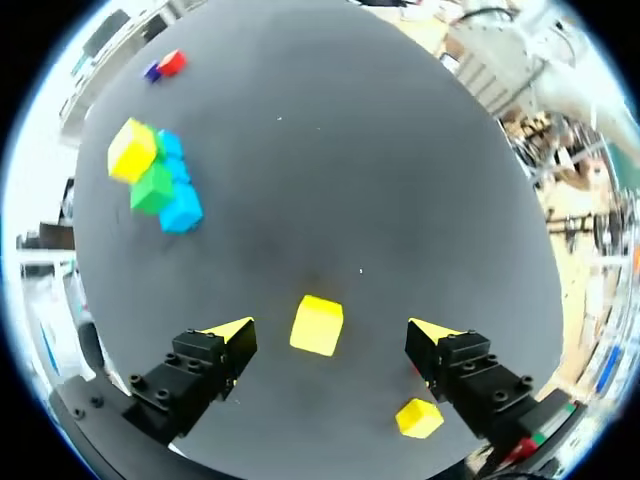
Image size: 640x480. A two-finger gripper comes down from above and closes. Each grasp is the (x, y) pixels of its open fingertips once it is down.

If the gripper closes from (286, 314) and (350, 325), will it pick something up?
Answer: Yes

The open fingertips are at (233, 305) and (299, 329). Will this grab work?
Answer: No

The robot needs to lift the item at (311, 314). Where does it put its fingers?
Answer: [[285, 310], [351, 328]]

